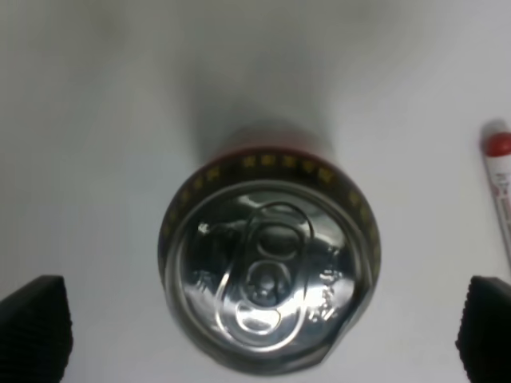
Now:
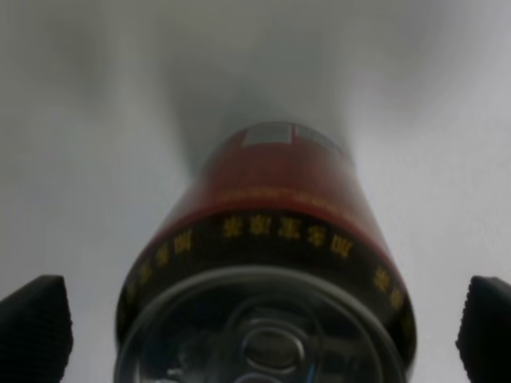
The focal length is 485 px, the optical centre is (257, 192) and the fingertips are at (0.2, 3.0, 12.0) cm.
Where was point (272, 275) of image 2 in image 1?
[278, 189]
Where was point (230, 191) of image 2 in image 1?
[244, 145]
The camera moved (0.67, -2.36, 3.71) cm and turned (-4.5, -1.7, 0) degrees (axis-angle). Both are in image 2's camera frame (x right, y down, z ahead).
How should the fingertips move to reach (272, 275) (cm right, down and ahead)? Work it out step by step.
Match in image 1: (278, 189)
Lens distortion: small
With the camera's turn undone = (278, 189) rotated by (4.5, 1.7, 0) degrees = (293, 151)
Parallax in y = 151 − 275 = -124 px
Pixels from centre = 151 − 192 = -41 px
Depth = (focal length × move down − pixels from centre × move ahead) ÷ parallax = (485 × (-2.36) − (-41) × 3.71) ÷ (-124) = (-1144.6 − (-152.11)) ÷ (-124) = -992.49 ÷ (-124) = 8.0 cm
Right of the camera = (x − centre x) × depth ÷ focal length = (272 − 257) × 8.0 ÷ 485 = 0.2 cm
Down from the camera = (y − centre y) × depth ÷ focal length = (275 − 192) × 8.0 ÷ 485 = 1.4 cm
From the fingertips = (right, down, depth) − fingertips = (0.2, 1.4, 8.0) − (0.2, 3.0, 12.0) = (0.0, -1.6, -4.0) cm
Between the fingers? no
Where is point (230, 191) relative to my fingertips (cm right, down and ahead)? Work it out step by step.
Match in image 1: (244, 145)
Lens distortion: small
With the camera's turn undone = (244, 145) rotated by (4.5, 1.7, 0) degrees = (258, 106)
Parallax in y = 106 − 191 = -85 px
Pixels from centre = 106 − 192 = -86 px
Depth = (focal length × move down − pixels from centre × move ahead) ÷ parallax = (485 × (-2.36) − (-86) × 3.71) ÷ (-85) = (-1144.6 − (-319.06)) ÷ (-85) = -825.54 ÷ (-85) = 9.7 cm
Right of the camera = (x − centre x) × depth ÷ focal length = (230 − 257) × 9.7 ÷ 485 = -0.5 cm
Down from the camera = (y − centre y) × depth ÷ focal length = (191 − 192) × 9.7 ÷ 485 = 0.0 cm
From the fingertips = (right, down, depth) − fingertips = (-0.5, 0.0, 9.7) − (0.2, 3.0, 12.0) = (-0.7, -3.0, -2.3) cm
Between the fingers? no
